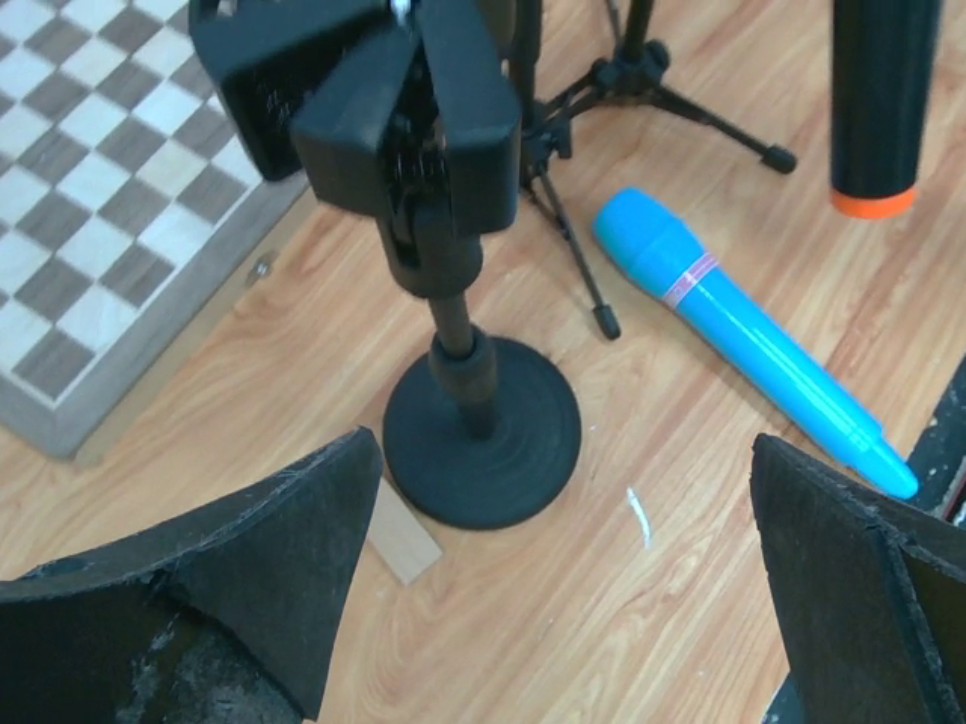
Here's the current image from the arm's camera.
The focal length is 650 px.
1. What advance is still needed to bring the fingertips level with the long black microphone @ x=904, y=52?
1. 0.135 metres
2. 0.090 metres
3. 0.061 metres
1.
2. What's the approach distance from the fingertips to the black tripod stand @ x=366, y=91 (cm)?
1.7 centimetres
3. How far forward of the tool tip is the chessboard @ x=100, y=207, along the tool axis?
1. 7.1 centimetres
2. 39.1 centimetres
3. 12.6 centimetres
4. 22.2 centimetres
4.
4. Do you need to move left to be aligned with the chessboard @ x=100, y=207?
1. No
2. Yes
2.
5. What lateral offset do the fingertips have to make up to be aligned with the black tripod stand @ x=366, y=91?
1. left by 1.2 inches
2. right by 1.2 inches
1.
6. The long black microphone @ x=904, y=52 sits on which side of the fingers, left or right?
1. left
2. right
2.
